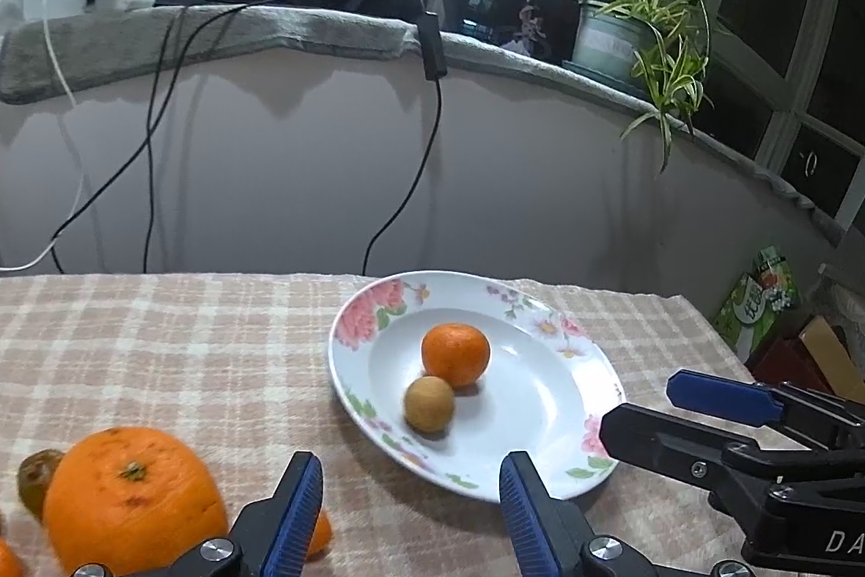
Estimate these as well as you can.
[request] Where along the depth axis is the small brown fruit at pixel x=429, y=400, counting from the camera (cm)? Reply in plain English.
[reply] Its depth is about 22.9 cm.
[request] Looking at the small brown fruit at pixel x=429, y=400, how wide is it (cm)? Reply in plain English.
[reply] That'd be about 2.6 cm.
